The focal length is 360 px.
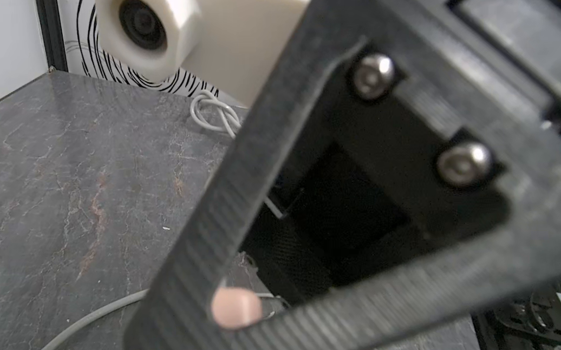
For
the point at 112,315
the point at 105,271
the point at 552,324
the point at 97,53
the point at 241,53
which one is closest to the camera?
the point at 241,53

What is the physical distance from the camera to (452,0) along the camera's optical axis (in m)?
0.088

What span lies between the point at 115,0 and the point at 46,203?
1.198ft

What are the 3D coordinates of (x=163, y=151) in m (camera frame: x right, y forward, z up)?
(-0.175, 0.522, 0.033)

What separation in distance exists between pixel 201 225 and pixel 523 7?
75 mm

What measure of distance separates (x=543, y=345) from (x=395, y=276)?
0.407 metres

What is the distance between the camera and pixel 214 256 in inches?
2.47

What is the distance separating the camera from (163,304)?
5.8 centimetres

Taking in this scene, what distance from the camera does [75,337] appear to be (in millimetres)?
271

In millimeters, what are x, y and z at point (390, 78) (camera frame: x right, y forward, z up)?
(19, 75, 16)

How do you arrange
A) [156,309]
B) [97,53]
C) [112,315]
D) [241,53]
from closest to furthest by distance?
[156,309] < [241,53] < [112,315] < [97,53]

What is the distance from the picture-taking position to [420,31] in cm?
7.5

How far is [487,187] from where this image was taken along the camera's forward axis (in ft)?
0.233

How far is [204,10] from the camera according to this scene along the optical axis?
0.398 feet

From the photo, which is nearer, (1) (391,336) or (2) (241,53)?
(1) (391,336)

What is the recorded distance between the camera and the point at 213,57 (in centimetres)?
13.2

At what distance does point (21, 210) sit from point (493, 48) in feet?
1.477

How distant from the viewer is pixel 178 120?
60.0 centimetres

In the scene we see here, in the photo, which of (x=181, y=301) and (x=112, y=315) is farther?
(x=112, y=315)

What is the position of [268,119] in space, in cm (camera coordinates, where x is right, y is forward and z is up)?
(-0.3, 7.0, 0.9)

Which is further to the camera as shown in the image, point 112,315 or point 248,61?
point 112,315

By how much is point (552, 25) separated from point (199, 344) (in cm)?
8.9
